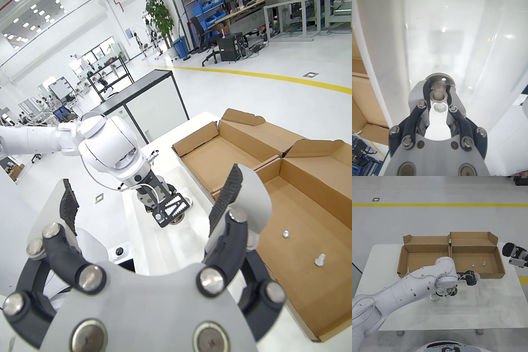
[request] What is the distance between the camera and the bolt at (319, 259)? (Unit: cm)
[reply] 34cm
[request] What is the distance between the camera and the small nut at (285, 234)? (Unit: cm)
[reply] 39cm
[request] What is the distance between the camera and the point at (84, 32)? (Unit: cm)
[reply] 426cm
